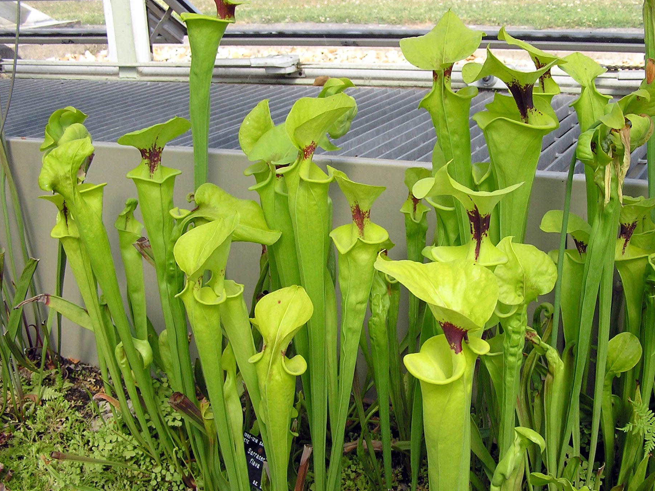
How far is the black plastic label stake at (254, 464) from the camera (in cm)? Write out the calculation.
Endpoints: (250, 433), (258, 489)
Physical span ~ 8.7 cm
Apparent span = sqrt((258 - 250)**2 + (489 - 433)**2) = 57 px
Focal length ~ 600 px
Depth = focal length * physical span / apparent span = 600 * 8.7 / 57 = 91.6 cm
